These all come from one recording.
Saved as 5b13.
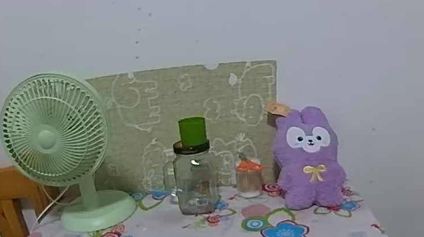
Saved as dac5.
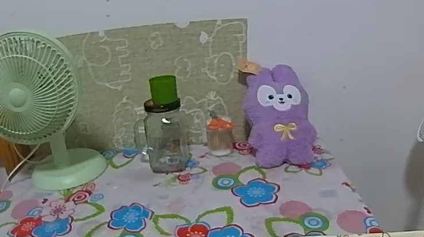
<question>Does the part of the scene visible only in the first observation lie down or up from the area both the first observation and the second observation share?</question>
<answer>up</answer>
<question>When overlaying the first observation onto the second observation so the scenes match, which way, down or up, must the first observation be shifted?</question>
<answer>up</answer>
